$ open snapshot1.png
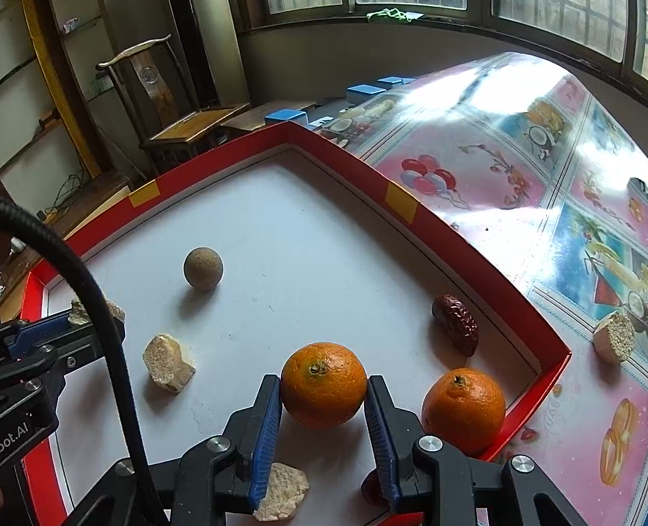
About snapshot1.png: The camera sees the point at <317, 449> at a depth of 4.4 inches.
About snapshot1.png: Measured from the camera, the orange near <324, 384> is 4.0 inches away.
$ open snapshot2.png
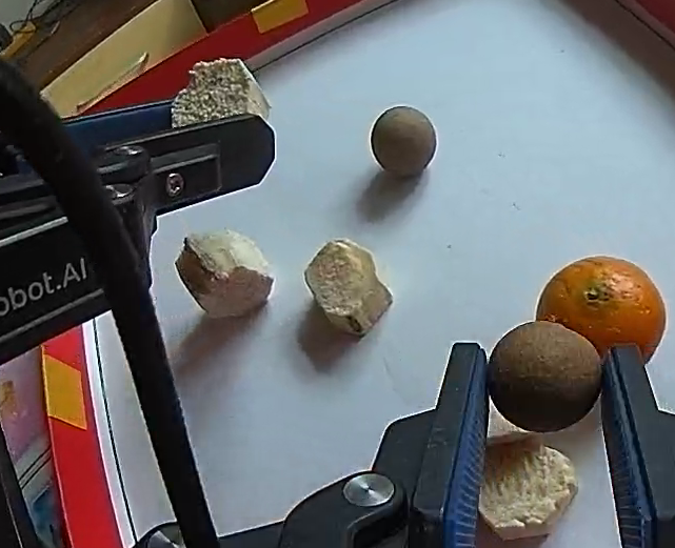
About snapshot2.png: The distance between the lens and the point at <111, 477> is 8.2 inches.
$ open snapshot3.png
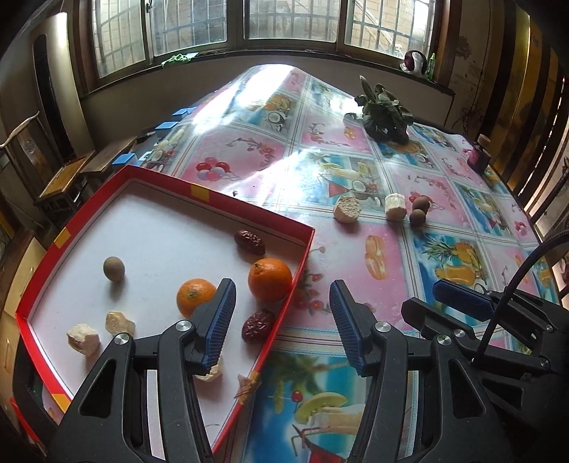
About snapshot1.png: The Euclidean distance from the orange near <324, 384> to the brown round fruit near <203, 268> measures 3.6 inches.
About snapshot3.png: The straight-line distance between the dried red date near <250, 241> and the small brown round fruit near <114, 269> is 5.1 inches.
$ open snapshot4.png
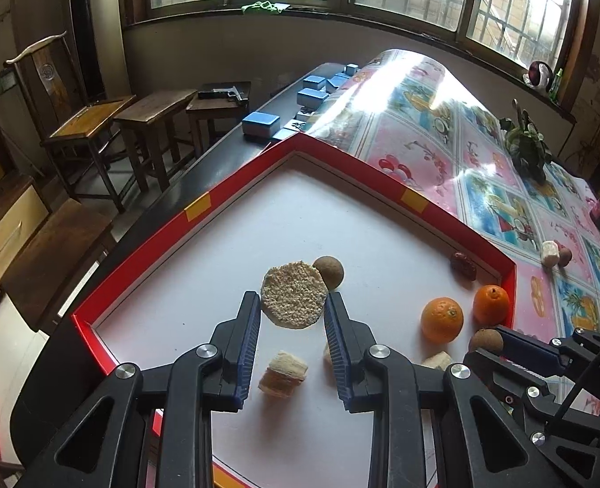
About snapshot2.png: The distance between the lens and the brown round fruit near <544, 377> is 4.3 inches.
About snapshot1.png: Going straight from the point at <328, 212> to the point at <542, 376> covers 6.3 inches.
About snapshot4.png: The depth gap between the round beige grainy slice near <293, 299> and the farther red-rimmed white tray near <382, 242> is 4.4 inches.
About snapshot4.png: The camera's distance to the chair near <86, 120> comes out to 35.8 inches.
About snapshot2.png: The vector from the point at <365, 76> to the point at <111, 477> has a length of 7.3 inches.
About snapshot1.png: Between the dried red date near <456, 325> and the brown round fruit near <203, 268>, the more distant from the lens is the brown round fruit.
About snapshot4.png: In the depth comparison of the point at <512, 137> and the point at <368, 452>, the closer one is the point at <368, 452>.
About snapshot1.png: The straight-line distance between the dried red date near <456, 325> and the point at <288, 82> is 70.2 inches.
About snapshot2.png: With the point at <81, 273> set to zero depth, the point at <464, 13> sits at 6.5 inches.
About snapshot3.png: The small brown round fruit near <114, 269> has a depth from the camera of 6.0 inches.
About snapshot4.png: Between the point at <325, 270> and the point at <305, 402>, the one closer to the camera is the point at <305, 402>.
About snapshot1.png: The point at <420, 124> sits 10.2 inches from the camera.
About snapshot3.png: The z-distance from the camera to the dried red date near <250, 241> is 7.6 inches.
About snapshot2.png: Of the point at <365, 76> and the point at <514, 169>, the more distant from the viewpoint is the point at <365, 76>.
